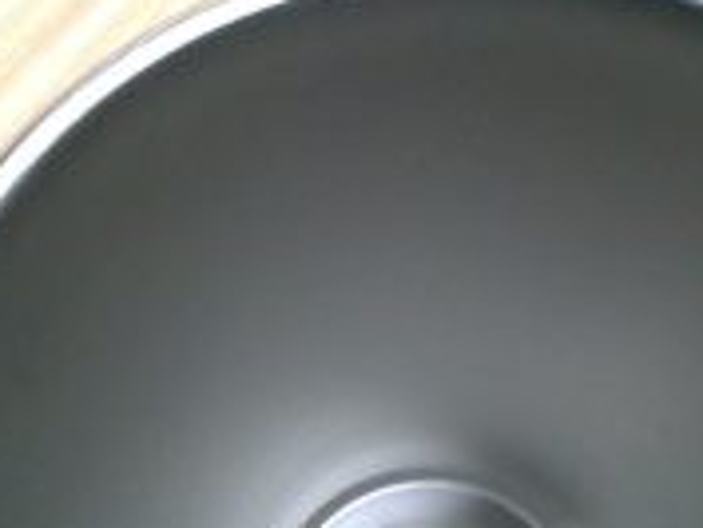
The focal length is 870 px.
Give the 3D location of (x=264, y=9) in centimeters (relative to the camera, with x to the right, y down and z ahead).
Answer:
(-0.7, -2.0, 6.8)

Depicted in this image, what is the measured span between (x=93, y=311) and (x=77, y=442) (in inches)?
0.49

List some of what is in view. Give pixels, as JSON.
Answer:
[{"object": "cup", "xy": [530, 371]}]

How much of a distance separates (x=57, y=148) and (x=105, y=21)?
19.1cm

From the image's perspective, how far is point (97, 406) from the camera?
0.08 meters

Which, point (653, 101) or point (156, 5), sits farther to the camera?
point (156, 5)

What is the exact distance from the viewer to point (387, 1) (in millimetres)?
70

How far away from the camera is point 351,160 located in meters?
0.08

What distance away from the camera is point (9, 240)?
0.06 meters

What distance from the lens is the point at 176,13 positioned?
24.0 centimetres

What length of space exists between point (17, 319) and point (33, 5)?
0.671 feet

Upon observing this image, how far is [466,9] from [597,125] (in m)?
0.02

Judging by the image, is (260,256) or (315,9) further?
(260,256)

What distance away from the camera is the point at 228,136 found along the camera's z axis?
2.97 inches

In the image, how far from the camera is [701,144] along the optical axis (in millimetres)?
73

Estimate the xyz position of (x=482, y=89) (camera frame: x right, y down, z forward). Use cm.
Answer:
(1.2, -1.6, 7.8)

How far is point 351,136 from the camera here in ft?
0.27

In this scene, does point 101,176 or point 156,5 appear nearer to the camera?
point 101,176
